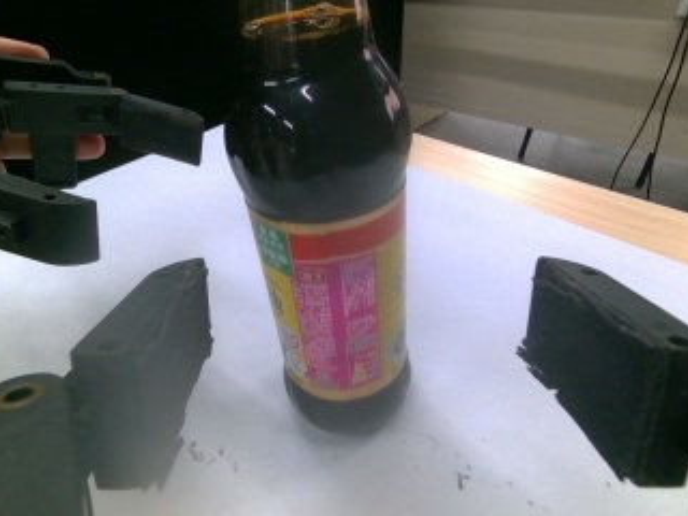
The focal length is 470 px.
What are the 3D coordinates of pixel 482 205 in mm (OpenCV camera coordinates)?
(115, -44, 392)

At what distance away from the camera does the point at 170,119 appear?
208 millimetres

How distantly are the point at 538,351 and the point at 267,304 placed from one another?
24.4cm

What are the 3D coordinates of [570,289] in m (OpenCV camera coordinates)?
(0.040, 0.006, 0.084)

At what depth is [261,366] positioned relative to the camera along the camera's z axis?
10.87 inches

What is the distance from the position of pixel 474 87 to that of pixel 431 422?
1481mm

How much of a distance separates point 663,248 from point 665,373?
0.360m

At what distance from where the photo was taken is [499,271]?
32.6cm

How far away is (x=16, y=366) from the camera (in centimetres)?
28.8

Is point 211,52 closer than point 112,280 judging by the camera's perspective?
No

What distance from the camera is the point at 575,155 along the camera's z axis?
5.799ft

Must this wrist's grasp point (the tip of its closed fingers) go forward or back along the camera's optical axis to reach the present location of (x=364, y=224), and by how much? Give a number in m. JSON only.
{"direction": "forward", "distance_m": 0.046}

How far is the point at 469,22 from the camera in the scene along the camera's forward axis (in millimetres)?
1422

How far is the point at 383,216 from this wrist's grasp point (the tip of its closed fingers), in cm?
5.4

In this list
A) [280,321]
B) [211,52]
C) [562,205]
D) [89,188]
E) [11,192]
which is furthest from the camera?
[211,52]

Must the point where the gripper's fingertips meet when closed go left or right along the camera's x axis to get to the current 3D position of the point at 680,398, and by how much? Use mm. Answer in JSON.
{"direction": "right", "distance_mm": 41}

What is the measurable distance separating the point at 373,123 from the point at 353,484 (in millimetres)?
164

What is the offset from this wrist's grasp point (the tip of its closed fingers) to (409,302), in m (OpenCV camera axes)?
(0.038, 0.023, 0.197)

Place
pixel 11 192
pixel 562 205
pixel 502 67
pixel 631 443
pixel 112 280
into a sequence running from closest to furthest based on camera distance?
pixel 631 443, pixel 11 192, pixel 112 280, pixel 562 205, pixel 502 67

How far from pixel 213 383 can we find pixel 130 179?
307mm

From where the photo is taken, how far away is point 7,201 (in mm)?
127

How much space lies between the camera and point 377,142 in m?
0.145

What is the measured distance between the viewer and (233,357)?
11.13 inches

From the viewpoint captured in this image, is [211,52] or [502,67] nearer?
[211,52]

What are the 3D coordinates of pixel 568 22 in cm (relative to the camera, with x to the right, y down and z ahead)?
(59.5, -62.5, 125.0)

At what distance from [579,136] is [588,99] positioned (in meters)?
0.109

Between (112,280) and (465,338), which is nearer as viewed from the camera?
(465,338)
